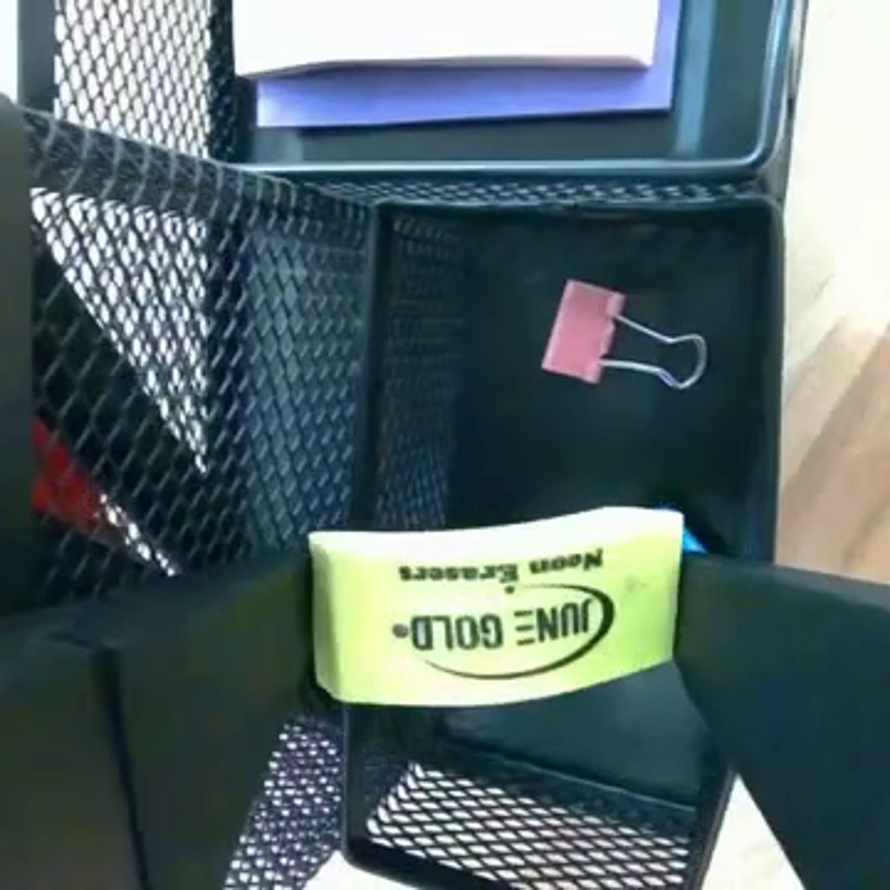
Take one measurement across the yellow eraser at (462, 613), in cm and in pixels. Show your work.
True size ≈ 4.7 cm
Endpoints: (311, 627), (678, 595)
Size in the image = √((678 - 311)² + (627 - 595)²) = 368 px
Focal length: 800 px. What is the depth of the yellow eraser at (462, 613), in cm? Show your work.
Distance from the camera = focal length · true size / size in the image = 800 · 4.7 / 368 = 10.2 cm
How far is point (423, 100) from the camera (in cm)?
13.4
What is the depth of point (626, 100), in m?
0.121
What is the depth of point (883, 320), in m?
0.125
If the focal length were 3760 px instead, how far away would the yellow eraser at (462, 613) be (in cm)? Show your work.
Distance from the camera = focal length · true size / size in the image = 3760 · 4.7 / 368 = 48.0 cm
